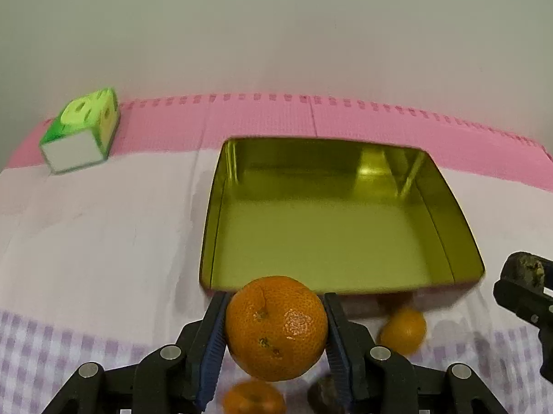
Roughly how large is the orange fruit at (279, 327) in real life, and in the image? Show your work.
Physical span ≈ 3.5 cm
Opposite edges: (226, 335), (327, 321)
Apparent span = sqrt((327 - 226)^2 + (335 - 321)^2) = 102 px
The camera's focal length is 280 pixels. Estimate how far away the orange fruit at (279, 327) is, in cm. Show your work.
Distance from the camera = focal length * physical span / apparent span = 280 * 3.5 / 102 = 9.6 cm
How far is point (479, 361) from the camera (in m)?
0.18
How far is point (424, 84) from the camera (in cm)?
40.5
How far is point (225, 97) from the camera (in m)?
0.43
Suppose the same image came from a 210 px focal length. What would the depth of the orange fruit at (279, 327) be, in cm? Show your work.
Distance from the camera = focal length * physical span / apparent span = 210 * 3.5 / 102 = 7.2 cm
